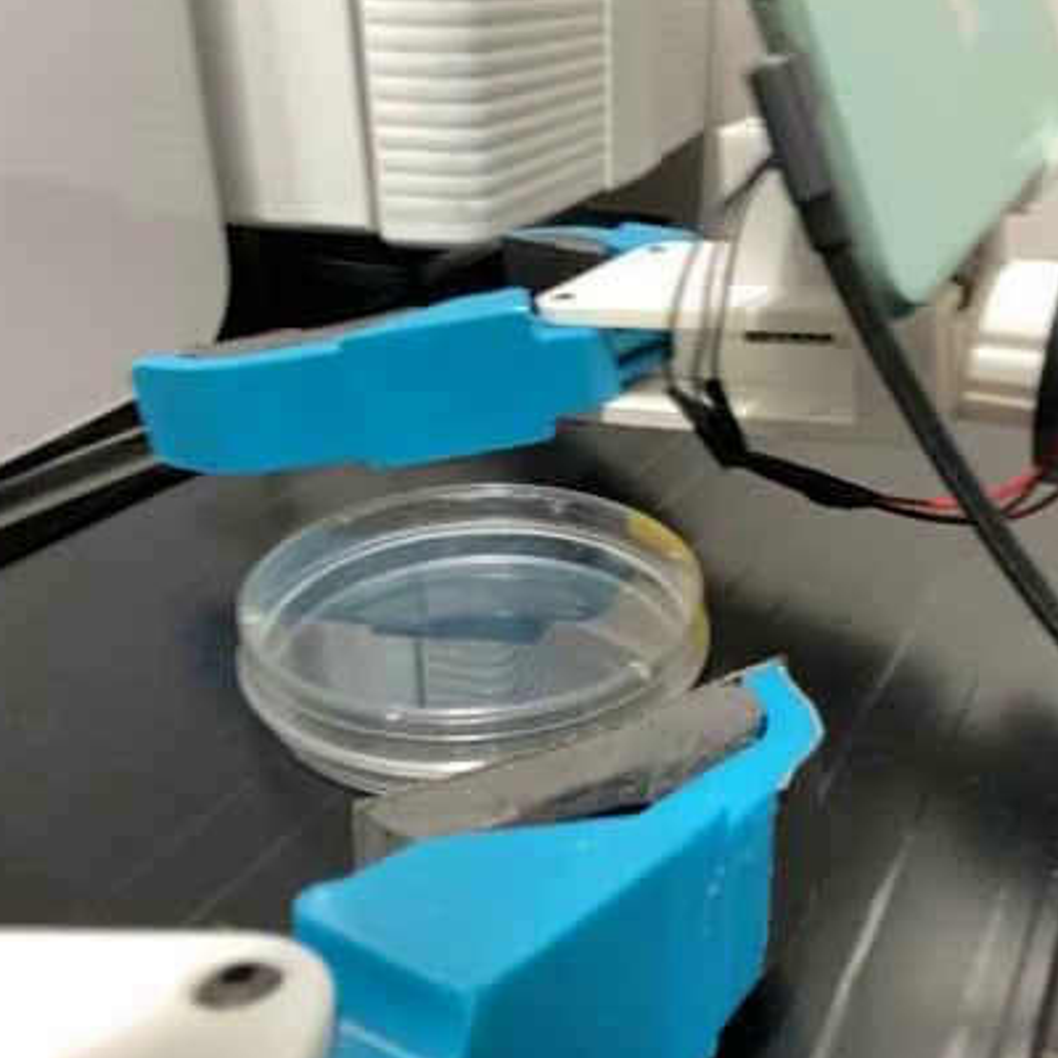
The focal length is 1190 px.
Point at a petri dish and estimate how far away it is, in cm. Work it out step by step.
Pixel: (448, 628)
Edge pixels: (240, 681), (697, 567)
Apparent size = sqrt((697 - 240)**2 + (681 - 567)**2) = 471 px
Physical size ~ 9.0 cm
Depth = focal length * physical size / apparent size = 1190 * 9.0 / 471 = 22.7 cm
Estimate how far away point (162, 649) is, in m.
0.25
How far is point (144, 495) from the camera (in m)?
0.36
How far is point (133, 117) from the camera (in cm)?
34.1
